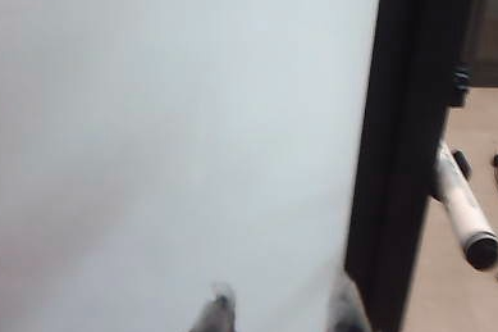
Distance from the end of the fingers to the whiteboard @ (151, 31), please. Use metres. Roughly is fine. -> 0.17 m
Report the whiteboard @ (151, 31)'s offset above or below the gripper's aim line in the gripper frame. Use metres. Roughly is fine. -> down by 0.03 m
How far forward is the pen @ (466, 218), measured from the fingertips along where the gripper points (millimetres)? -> 123 mm
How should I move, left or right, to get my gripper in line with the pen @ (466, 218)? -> right
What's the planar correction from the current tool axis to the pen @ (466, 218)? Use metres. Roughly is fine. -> right by 0.06 m / down by 0.10 m
